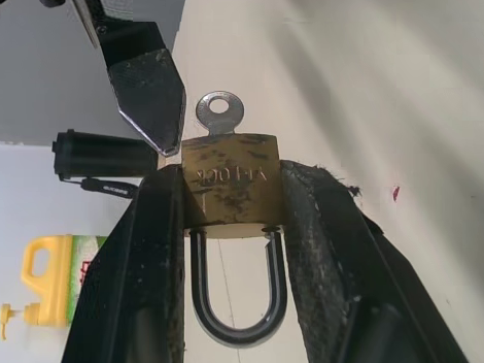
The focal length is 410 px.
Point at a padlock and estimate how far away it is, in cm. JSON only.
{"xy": [232, 170], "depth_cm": 9.3}
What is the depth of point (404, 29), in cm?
15.7
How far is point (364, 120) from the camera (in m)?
0.18
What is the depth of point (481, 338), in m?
0.12
